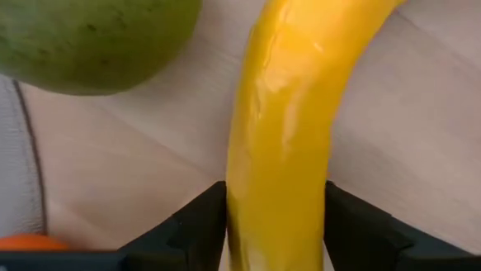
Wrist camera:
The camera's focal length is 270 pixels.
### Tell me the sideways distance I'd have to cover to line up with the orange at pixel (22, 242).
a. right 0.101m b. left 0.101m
b.

